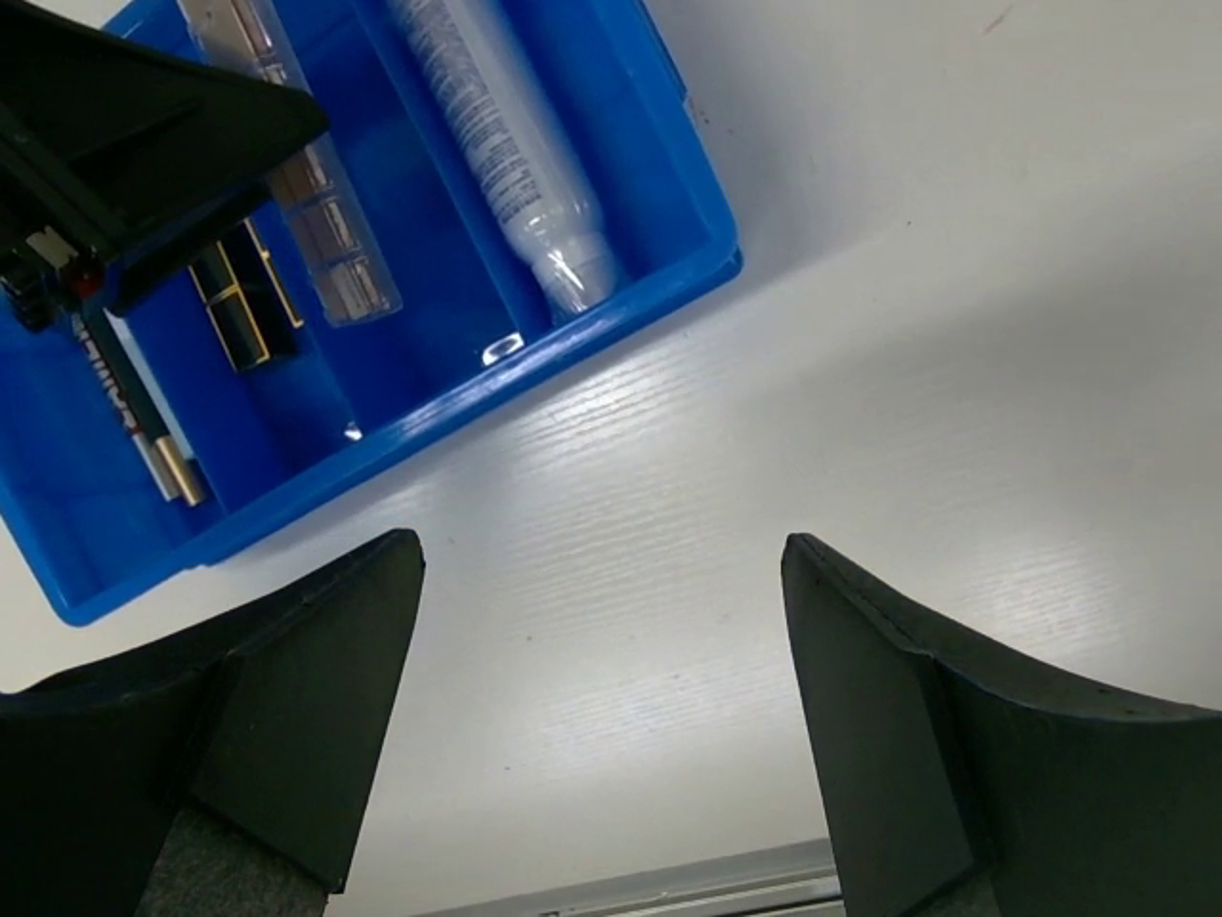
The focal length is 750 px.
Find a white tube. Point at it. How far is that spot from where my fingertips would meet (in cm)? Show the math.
Where the fingertips would meet: pixel (598, 549), depth ≈ 14.9 cm
White tube: pixel (482, 77), depth ≈ 29.3 cm
Ahead = object depth − fingertip depth = 29.3 − 14.9 = 14.4 cm
Right of the fingertips ≈ -5.2 cm
Down from the fingertips ≈ -16.7 cm
Distance = √(ahead² + right² + down²) = √(14.4² + (-5.2)² + (-16.7)²) = 22.7 cm
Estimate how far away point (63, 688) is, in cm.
7.3
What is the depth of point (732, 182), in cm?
32.2
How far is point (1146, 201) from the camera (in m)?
0.288
